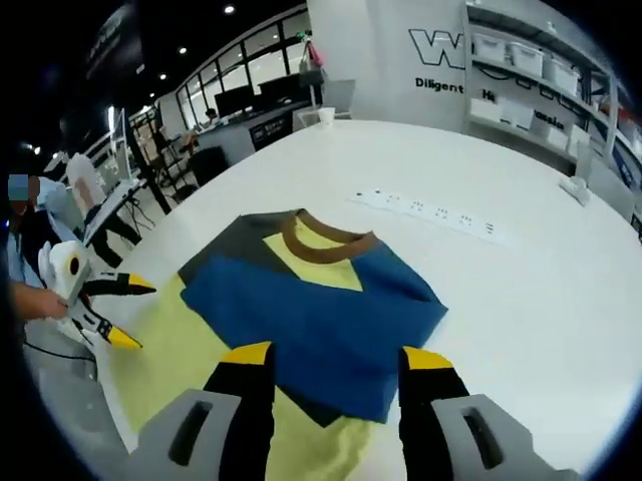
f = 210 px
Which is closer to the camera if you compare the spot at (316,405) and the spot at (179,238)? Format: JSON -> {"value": "spot at (316,405)"}
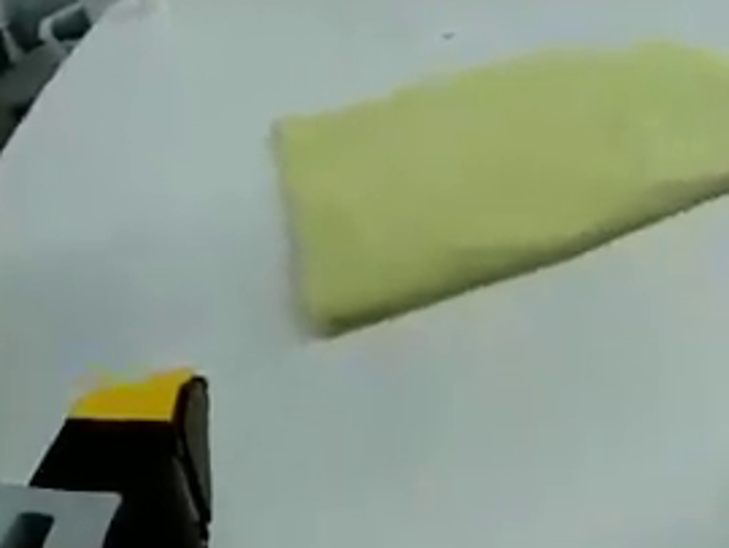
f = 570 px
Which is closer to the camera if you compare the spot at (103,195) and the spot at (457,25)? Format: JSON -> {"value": "spot at (103,195)"}
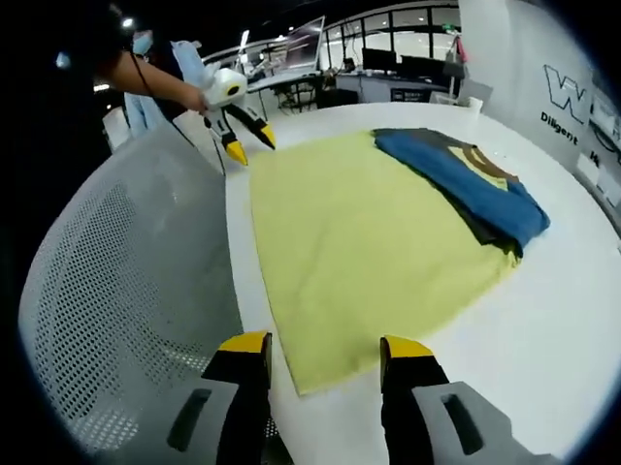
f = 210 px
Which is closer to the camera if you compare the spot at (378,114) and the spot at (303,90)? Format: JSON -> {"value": "spot at (378,114)"}
